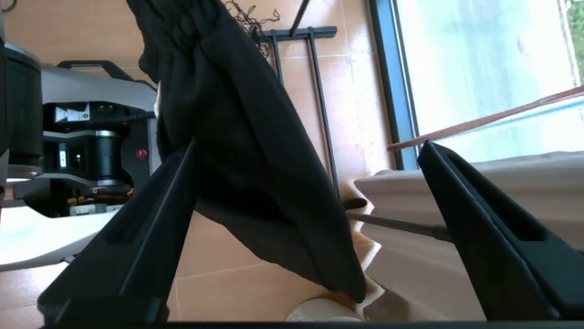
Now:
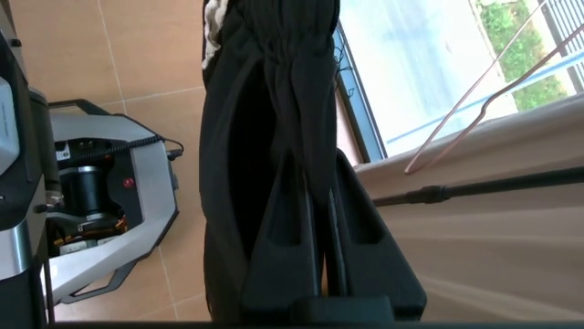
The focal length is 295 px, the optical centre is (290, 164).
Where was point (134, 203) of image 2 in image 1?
[144, 174]
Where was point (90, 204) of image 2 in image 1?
[104, 169]
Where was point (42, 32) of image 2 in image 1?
out of view
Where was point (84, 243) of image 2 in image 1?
[93, 207]
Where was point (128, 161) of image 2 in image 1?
[144, 131]
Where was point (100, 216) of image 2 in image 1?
[112, 182]
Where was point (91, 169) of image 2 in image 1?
[109, 134]
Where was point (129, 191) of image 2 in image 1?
[141, 162]
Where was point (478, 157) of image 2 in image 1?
[534, 192]
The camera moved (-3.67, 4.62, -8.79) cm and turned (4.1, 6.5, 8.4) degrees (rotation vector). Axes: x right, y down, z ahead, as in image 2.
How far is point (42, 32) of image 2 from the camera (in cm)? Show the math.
In image 1: out of view, so can't triangulate
Estimated depth ~ 116.5 cm
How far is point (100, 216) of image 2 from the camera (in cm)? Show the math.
In image 1: (112, 182)
Lens distortion: small
With the camera's turn undone = (112, 182) rotated by (-4.1, -6.5, -8.4) degrees = (67, 236)
Parallax in x = 67 - 100 = -33 px
Pixels from centre = 67 - 290 = -223 px
Depth = (focal length * move right - pixels from centre * move ahead) / parallax = (295 * (-3.67) - (-223) * (-8.79)) / (-33) = (-1082.65 - 1960.17) / (-33) = -3042.82 / (-33) = 92.2 cm
